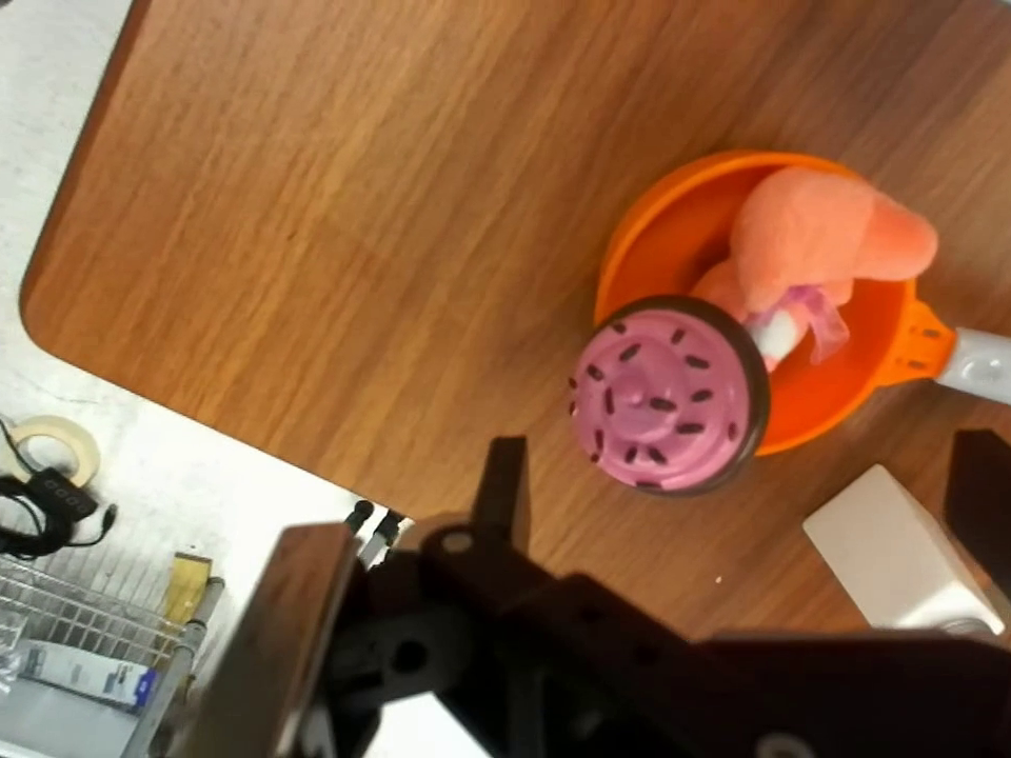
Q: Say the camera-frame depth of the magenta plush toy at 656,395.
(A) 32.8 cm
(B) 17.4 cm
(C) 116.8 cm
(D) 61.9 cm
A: B
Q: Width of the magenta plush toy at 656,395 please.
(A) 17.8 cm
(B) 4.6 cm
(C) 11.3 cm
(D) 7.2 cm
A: B
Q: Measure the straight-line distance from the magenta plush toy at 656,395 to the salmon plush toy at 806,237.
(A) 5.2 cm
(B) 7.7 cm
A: A
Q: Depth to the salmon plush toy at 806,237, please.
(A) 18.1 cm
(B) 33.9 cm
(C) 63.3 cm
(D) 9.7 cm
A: A
